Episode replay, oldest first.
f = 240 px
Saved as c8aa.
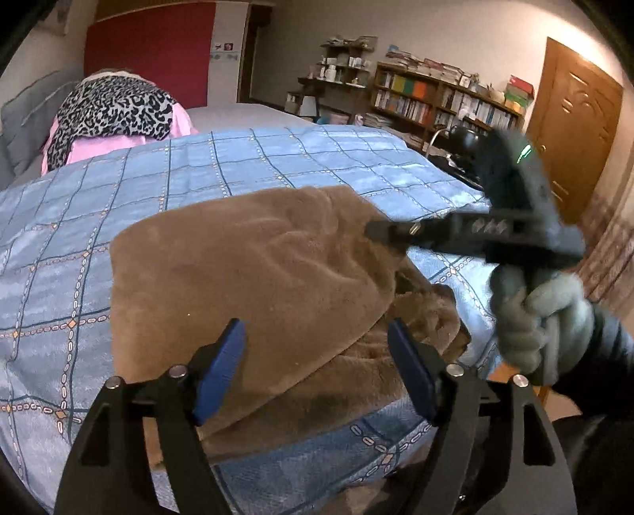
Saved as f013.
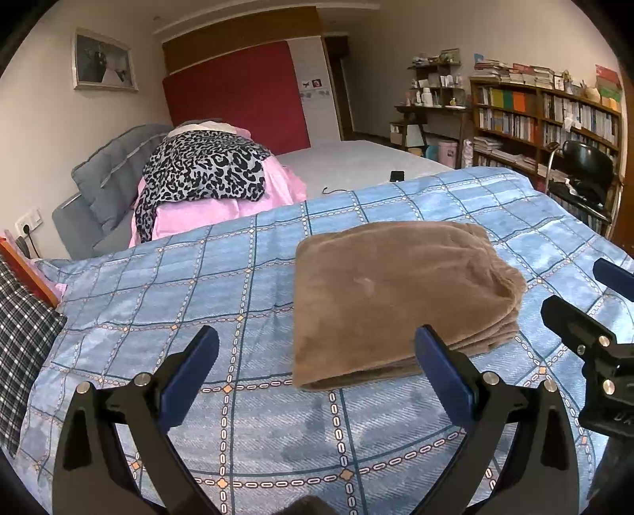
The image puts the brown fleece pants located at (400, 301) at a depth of 0.26 m.
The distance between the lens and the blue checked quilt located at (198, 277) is 0.48 m.
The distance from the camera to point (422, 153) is 2.92 m.
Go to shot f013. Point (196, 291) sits 0.45 m from the camera.
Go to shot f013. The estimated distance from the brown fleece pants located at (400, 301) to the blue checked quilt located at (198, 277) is 0.41 m.
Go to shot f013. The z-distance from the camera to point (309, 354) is 0.24 m.
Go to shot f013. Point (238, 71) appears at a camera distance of 2.46 m.
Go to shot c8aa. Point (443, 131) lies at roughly 1.53 m from the camera.
